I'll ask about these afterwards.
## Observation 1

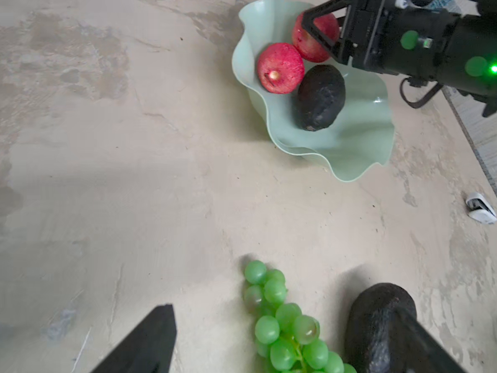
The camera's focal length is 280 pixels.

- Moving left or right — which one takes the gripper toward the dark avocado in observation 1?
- Right.
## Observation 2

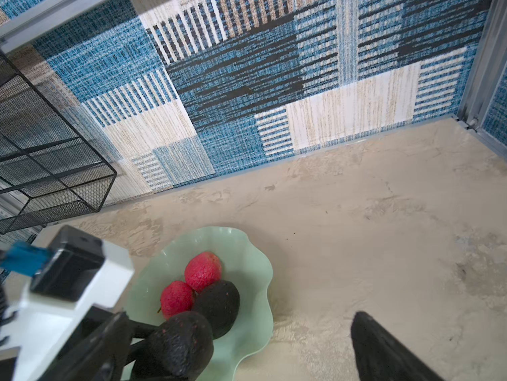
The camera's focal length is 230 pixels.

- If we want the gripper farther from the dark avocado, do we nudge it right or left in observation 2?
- Right.
